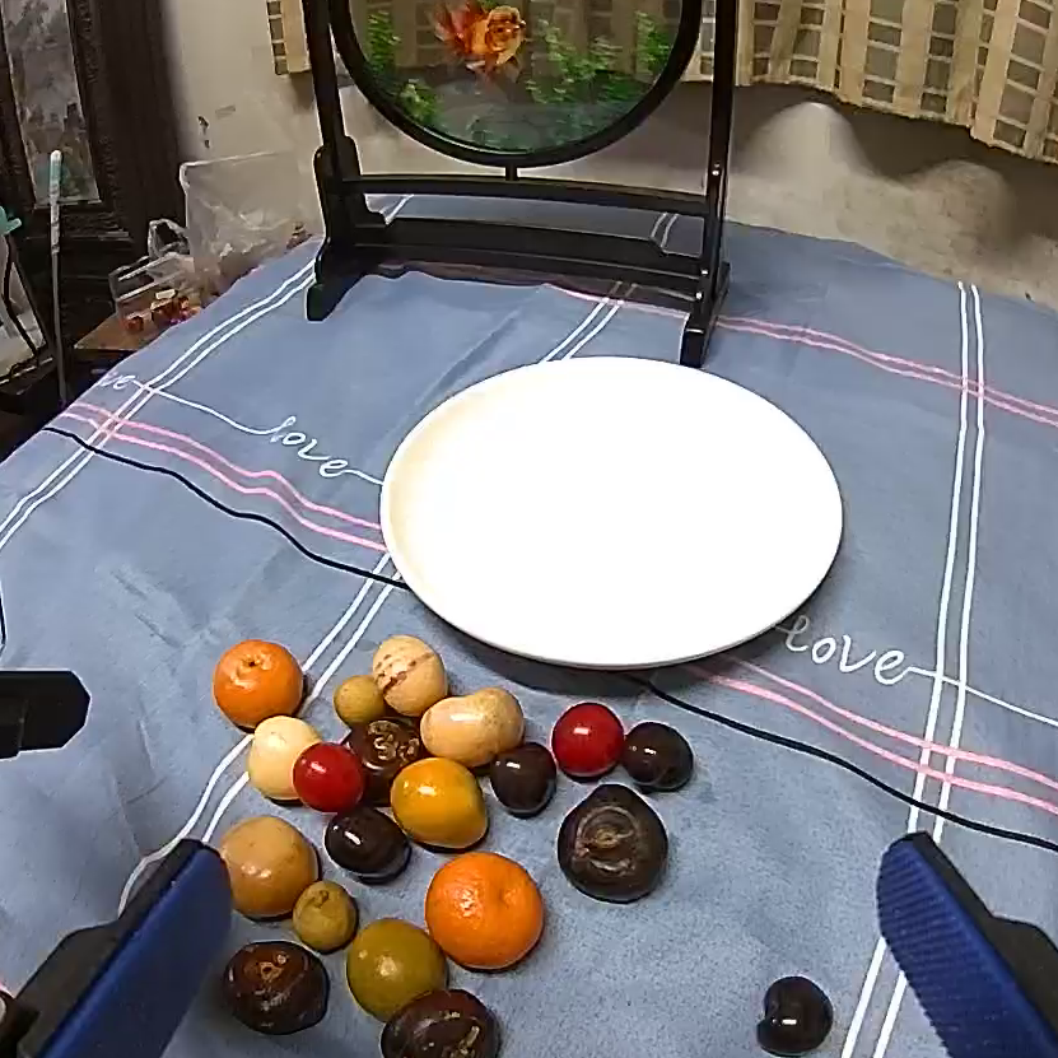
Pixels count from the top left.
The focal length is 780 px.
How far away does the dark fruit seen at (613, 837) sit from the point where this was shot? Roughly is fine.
31 centimetres

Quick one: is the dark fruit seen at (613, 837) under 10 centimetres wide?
Yes

